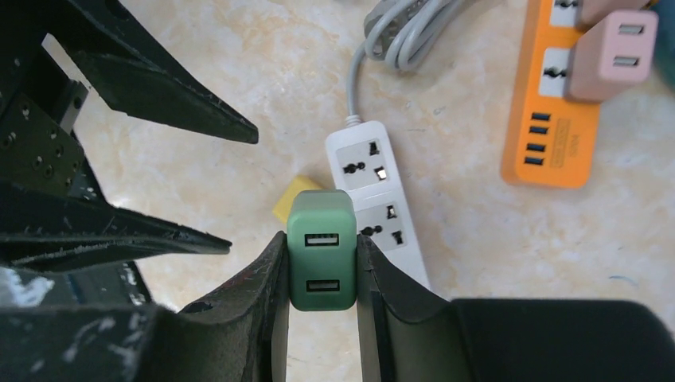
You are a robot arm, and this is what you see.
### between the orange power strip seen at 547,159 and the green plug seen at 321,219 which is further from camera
orange power strip

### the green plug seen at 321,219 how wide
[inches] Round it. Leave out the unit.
1

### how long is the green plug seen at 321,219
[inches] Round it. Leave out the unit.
2

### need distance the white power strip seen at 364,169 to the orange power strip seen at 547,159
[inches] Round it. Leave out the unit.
5

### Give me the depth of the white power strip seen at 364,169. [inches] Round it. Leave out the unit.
10

